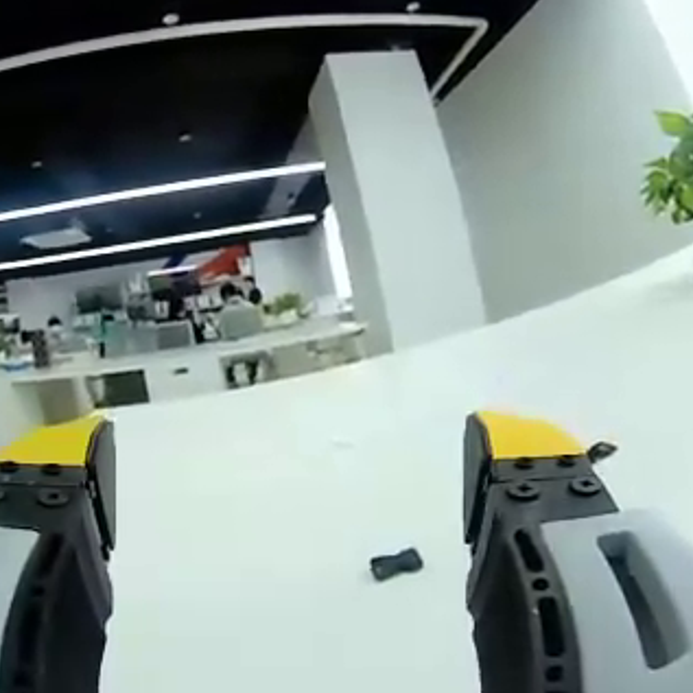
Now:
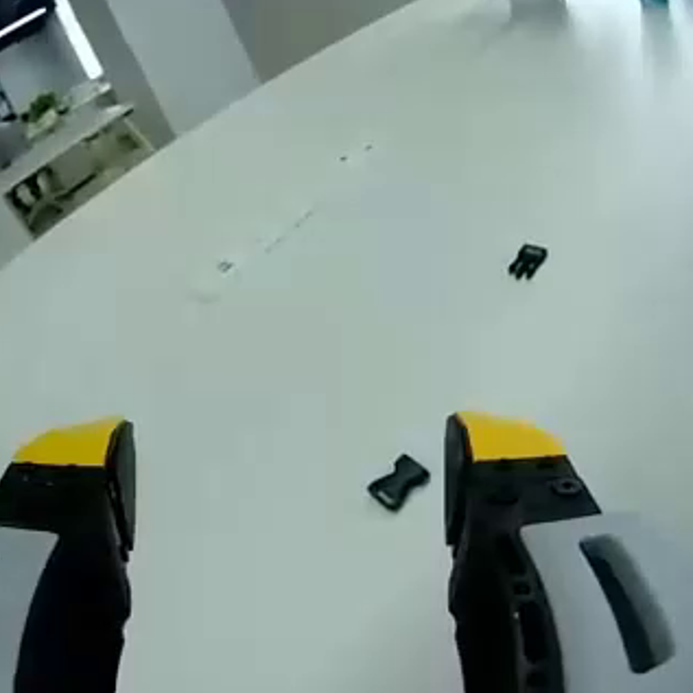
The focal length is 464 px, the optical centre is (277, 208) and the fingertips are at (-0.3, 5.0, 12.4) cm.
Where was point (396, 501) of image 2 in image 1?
[387, 575]
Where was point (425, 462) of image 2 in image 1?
[423, 554]
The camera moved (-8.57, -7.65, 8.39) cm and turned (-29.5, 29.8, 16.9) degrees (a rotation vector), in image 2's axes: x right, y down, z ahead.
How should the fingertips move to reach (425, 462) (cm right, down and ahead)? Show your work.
In image 1: (423, 554)
Lens distortion: too large to triangulate
Estimated depth ≈ 20.8 cm
Right of the camera ≈ 7.7 cm
Down from the camera ≈ 13.3 cm
Offset = (right, down, depth) - fingertips = (7.7, 13.3, 20.8) - (-0.3, 5.0, 12.4) = (8.0, 8.3, 8.4) cm
Is that point where the fingertips would close? no
